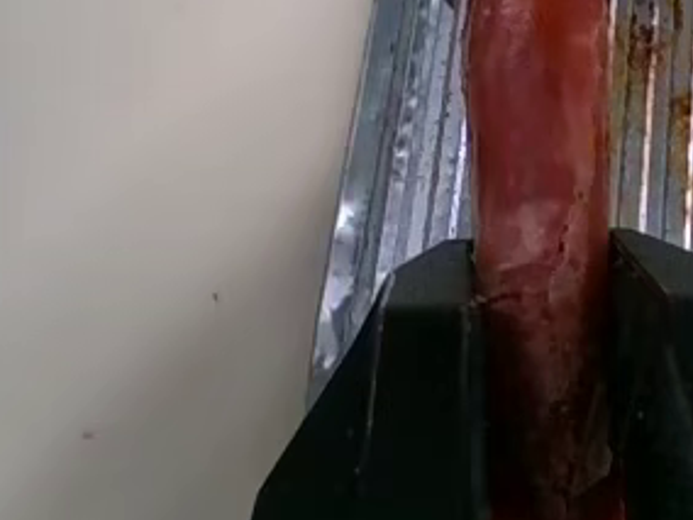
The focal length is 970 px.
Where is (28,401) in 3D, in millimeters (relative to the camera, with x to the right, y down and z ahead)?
(-71, 32, 234)

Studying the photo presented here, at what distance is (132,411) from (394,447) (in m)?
0.18

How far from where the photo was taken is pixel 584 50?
92 millimetres

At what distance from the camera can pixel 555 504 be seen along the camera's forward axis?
8.7 centimetres

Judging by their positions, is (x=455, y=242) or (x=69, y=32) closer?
(x=455, y=242)

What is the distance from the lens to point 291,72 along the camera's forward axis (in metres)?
0.26

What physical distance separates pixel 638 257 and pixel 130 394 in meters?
0.17

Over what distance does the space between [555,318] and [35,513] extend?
17.3 cm

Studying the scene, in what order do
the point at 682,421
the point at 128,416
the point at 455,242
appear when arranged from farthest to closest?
1. the point at 128,416
2. the point at 455,242
3. the point at 682,421

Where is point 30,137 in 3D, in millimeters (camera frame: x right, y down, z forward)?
(-77, -31, 249)

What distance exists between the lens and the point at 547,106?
3.48 inches

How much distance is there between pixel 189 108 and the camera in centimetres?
25.1

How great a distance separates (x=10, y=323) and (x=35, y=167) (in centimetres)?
3.8

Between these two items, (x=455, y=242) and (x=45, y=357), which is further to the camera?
(x=45, y=357)

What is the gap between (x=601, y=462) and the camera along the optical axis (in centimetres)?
8.8

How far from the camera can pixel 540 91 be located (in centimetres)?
8.9

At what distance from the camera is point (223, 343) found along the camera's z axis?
239 millimetres

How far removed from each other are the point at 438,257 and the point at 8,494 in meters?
0.17

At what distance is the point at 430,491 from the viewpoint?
6.3cm

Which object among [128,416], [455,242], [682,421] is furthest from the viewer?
[128,416]

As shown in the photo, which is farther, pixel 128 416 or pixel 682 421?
pixel 128 416

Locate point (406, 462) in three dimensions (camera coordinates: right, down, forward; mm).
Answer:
(4, 13, 65)
